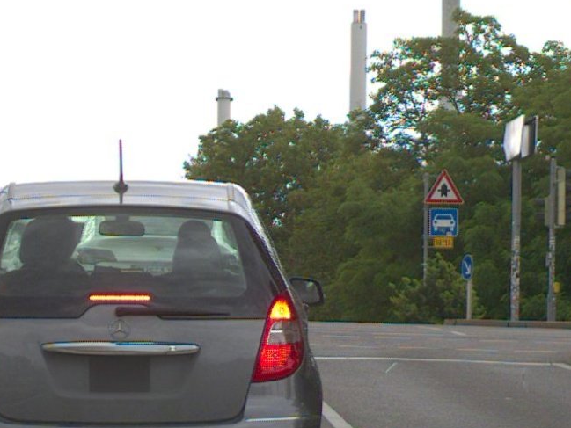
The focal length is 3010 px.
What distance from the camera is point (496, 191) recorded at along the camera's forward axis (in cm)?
7928

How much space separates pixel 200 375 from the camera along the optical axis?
12429 millimetres

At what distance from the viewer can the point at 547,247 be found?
64.8 metres

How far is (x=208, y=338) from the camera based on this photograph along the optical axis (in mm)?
12364

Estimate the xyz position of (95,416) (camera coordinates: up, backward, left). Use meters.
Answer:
(-0.82, -12.34, 0.78)

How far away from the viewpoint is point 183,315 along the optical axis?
12.6 m

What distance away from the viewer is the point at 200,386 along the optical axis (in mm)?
12330

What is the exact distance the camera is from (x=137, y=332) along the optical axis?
40.5ft

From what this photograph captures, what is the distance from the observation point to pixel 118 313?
1226cm

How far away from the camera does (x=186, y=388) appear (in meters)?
12.4
